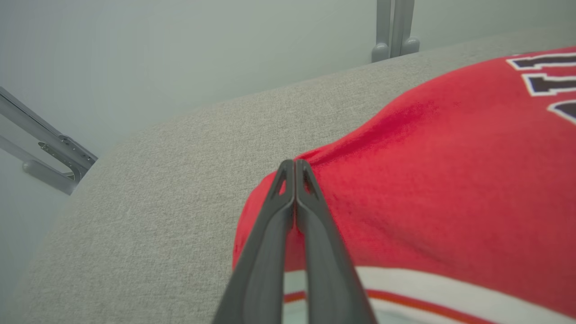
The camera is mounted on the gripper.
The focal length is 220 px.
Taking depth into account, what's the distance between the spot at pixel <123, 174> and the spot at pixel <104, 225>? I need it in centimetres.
About 6.2 centimetres apart.
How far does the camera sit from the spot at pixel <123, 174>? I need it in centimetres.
It's about 24.1 centimetres away.
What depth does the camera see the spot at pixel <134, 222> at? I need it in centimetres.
Roughly 18.9 centimetres.
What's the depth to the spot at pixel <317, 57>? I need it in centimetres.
Close to 53.4 centimetres.
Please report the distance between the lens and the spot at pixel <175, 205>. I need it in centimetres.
About 18.6 centimetres.
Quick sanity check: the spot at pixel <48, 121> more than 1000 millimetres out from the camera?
Nope.
